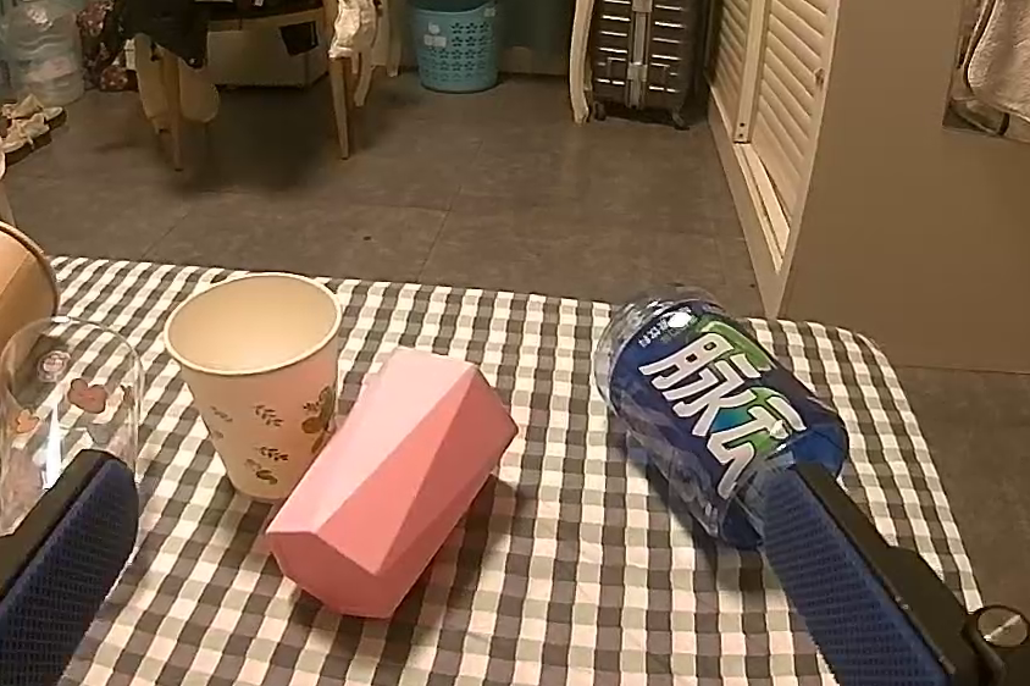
Quick check: width of the pink box located at (x=403, y=468)? Reply in plain English.
Answer:
The breadth of the pink box located at (x=403, y=468) is about 0.055 m.
Straight-line distance, the pink box located at (x=403, y=468) to the floral paper cup located at (x=260, y=380)? Reply in plain English.
Answer:
The direct distance between the pink box located at (x=403, y=468) and the floral paper cup located at (x=260, y=380) works out to 0.061 m.
